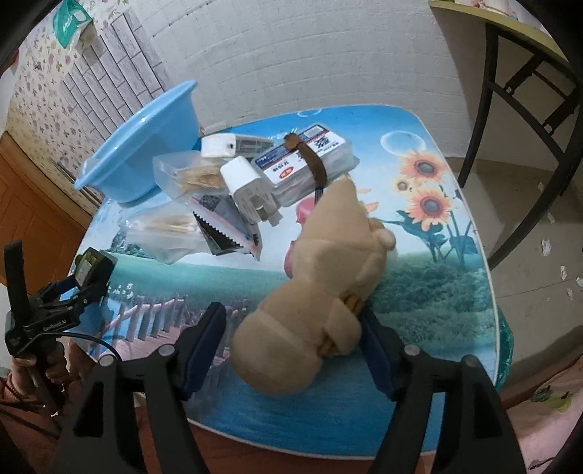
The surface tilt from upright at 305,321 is 72 deg.
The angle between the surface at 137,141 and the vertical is 38 deg.
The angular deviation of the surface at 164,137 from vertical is 20 deg.
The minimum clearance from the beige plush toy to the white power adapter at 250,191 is 5 cm.
